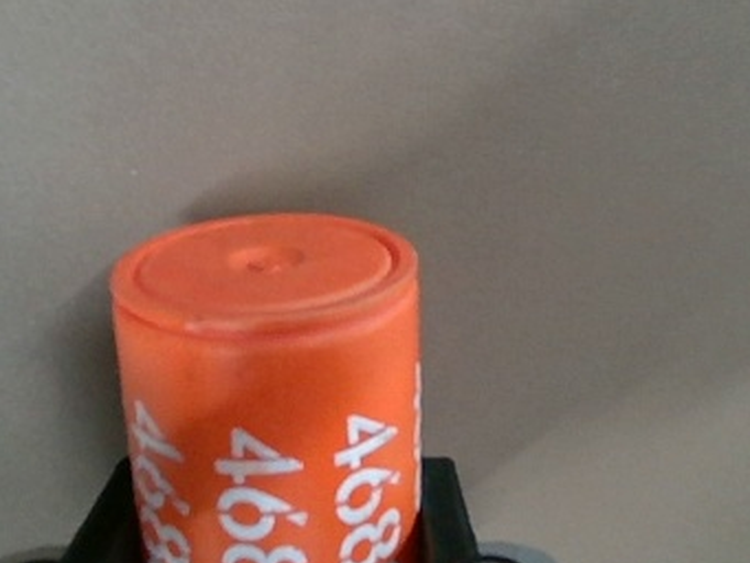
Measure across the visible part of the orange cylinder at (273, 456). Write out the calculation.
Physical span ≈ 4.3 cm
Endpoints: (130, 456), (418, 456)
Apparent span = 418 - 130 = 288 px
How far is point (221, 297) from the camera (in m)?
0.12
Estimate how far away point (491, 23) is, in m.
0.15
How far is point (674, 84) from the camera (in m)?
0.16
